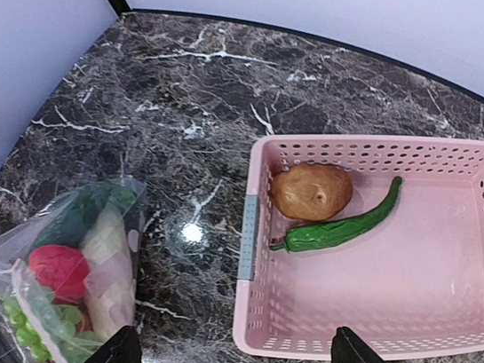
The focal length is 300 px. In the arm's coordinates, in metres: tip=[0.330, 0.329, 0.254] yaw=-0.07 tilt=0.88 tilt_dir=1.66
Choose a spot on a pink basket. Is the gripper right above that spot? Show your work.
Pink basket: pixel (424, 285)
Going straight down, the gripper lands at: (280, 325)
Error right in the picture ≈ 0.166 m
Error up in the picture ≈ 0.028 m
Picture right, in the arm's axes = (cos(yaw), sin(yaw)) = (cos(-0.07), sin(-0.07)) = (0.998, -0.070)
Picture up, in the arm's axes = (-sin(yaw), cos(yaw)) = (0.070, 0.998)
Move = error right * picture right + error up * picture up = 0.166 * (0.998, -0.070) + 0.028 * (0.070, 0.998) = (0.168, 0.016) m
New position = tip + move = (0.330, 0.329) + (0.168, 0.016) = (0.498, 0.345) m
Length of the move = sqrt(0.168^2 + 0.016^2) = 0.169 m
Lined up (within 0.02 m)? 0.169 >= 0.02, so no
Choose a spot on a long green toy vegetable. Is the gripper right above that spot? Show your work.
Long green toy vegetable: pixel (329, 234)
Going straight down, the gripper lands at: (280, 325)
Error right in the picture ≈ 0.057 m
Error up in the picture ≈ 0.092 m
Picture right, in the arm's axes = (cos(yaw), sin(yaw)) = (cos(-0.07), sin(-0.07)) = (0.998, -0.070)
Picture up, in the arm's axes = (-sin(yaw), cos(yaw)) = (0.070, 0.998)
Move = error right * picture right + error up * picture up = 0.057 * (0.998, -0.070) + 0.092 * (0.070, 0.998) = (0.063, 0.088) m
New position = tip + move = (0.330, 0.329) + (0.063, 0.088) = (0.393, 0.417) m
Length of the move = sqrt(0.063^2 + 0.088^2) = 0.108 m
Lined up (within 0.02 m)? 0.108 >= 0.02, so no
